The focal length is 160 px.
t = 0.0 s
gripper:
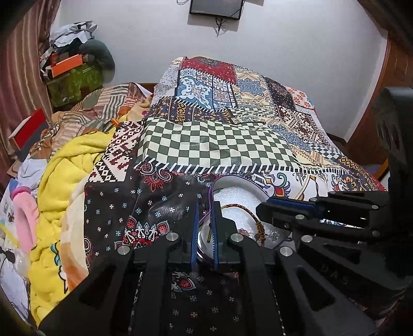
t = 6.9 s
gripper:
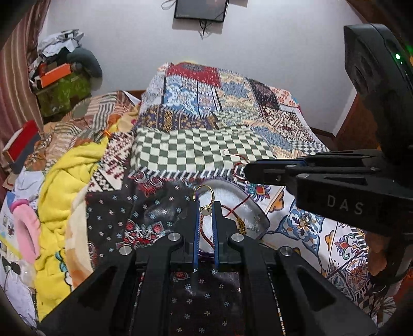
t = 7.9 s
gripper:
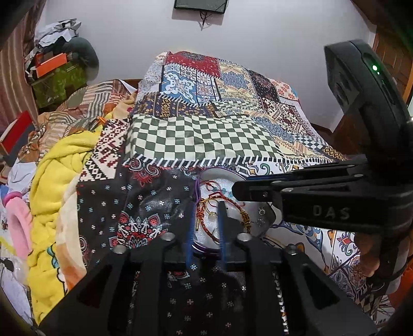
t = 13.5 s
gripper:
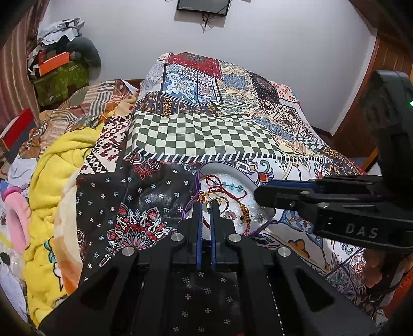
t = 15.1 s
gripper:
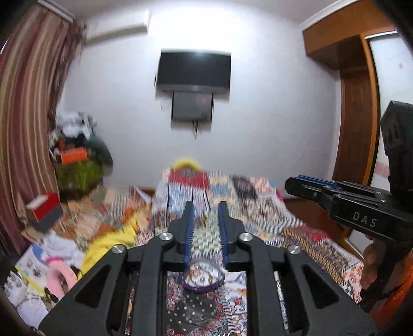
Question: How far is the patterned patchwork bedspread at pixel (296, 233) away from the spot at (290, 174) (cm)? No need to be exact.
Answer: 158 cm

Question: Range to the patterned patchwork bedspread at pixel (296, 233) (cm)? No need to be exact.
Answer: 47 cm

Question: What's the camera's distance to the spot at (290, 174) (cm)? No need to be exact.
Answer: 185 cm

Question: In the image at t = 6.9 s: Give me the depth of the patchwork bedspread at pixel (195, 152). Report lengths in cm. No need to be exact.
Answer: 26 cm

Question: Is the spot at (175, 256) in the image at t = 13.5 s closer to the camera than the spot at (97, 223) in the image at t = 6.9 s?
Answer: yes

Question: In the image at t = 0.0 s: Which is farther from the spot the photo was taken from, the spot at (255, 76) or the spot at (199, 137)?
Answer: the spot at (255, 76)

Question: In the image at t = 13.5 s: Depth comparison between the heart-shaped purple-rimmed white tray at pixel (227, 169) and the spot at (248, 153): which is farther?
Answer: the spot at (248, 153)

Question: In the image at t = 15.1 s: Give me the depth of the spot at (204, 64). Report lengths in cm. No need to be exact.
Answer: 136 cm

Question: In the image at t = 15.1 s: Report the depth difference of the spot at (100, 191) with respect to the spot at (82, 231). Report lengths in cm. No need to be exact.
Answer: 45 cm

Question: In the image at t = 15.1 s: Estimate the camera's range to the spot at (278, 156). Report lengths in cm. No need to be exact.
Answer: 176 cm

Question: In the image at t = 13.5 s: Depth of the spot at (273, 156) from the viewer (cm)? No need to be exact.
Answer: 24 cm

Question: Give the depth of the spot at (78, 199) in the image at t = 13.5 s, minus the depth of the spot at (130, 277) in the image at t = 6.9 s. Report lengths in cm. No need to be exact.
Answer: 11 cm

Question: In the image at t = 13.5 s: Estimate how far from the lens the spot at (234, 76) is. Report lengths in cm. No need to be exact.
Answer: 62 cm

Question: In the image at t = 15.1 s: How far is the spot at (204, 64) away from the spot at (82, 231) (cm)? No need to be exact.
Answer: 167 cm

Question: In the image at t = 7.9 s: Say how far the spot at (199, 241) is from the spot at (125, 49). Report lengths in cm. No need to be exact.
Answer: 155 cm

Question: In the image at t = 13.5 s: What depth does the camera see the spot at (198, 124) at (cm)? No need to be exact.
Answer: 28 cm

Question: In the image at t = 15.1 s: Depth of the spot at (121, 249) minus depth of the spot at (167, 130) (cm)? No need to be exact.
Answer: -150 cm

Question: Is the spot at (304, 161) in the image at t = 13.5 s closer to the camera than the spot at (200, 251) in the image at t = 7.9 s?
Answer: no

